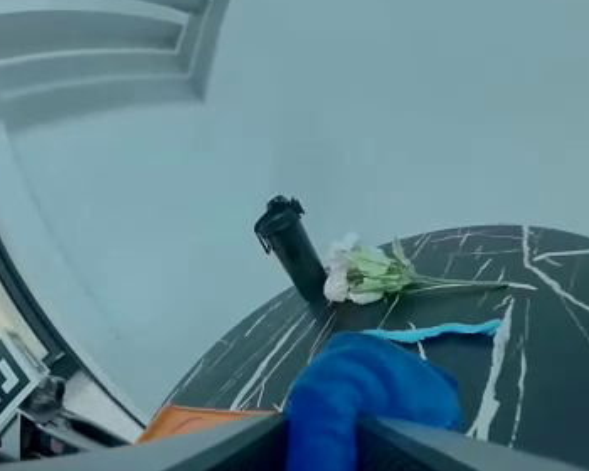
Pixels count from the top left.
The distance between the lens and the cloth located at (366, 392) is 9.2 centimetres.
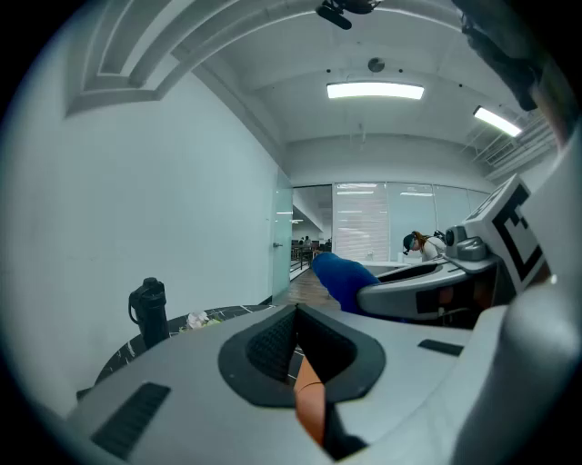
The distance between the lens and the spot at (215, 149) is 114.4 centimetres.
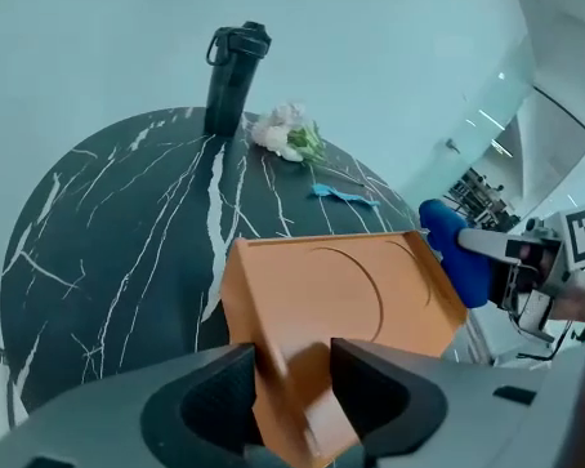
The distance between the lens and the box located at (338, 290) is 14.1 centimetres.
